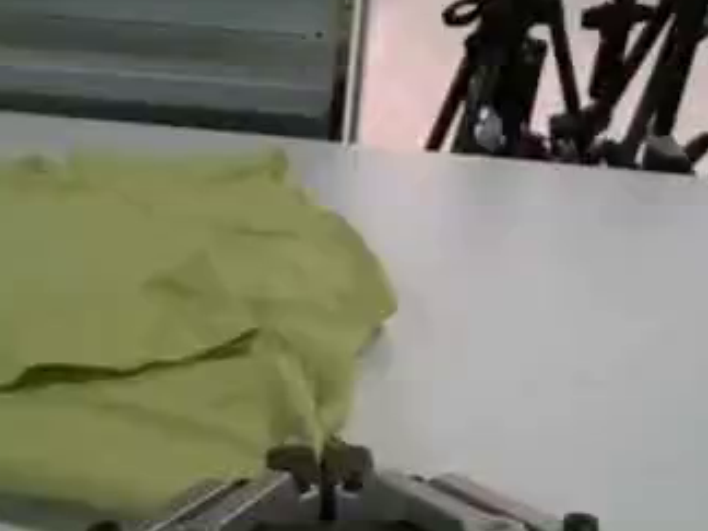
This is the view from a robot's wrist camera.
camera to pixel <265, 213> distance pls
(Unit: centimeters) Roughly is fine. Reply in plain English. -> Somewhere near 42 cm.
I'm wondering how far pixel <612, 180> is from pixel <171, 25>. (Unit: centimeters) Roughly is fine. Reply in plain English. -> Around 99 cm.
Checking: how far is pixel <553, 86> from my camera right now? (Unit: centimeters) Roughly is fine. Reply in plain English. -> Around 119 cm.
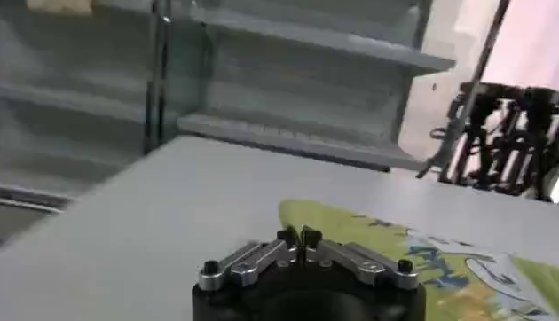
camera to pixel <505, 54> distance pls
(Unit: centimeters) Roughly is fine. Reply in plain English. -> Somewhere near 151 cm.
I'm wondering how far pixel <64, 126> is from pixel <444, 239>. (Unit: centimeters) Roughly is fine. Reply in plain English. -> Around 160 cm.
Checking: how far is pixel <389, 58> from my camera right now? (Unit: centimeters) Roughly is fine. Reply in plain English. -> Around 97 cm.
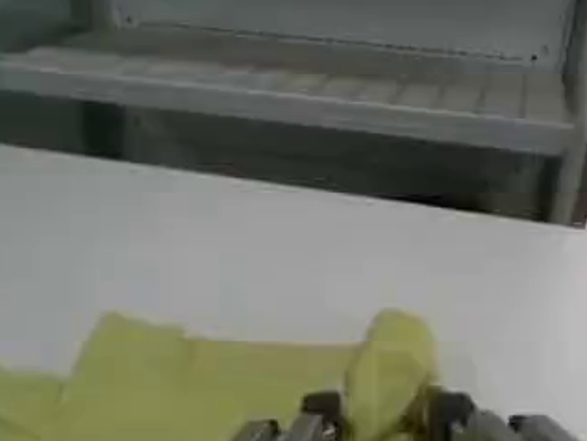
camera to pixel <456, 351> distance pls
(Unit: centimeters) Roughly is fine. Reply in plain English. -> Somewhere near 25 cm.
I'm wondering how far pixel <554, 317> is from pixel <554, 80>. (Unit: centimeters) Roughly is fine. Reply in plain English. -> Around 80 cm.
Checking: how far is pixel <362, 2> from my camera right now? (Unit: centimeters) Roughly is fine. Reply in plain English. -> Around 113 cm.
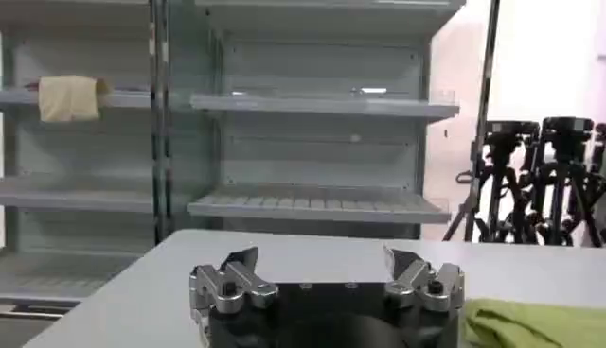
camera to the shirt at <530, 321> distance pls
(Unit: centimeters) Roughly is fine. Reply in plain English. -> Somewhere near 33 cm.
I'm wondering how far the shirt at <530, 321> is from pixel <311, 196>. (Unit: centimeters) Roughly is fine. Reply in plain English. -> Around 95 cm.
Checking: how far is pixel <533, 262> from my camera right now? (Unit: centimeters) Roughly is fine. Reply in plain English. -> Around 53 cm.
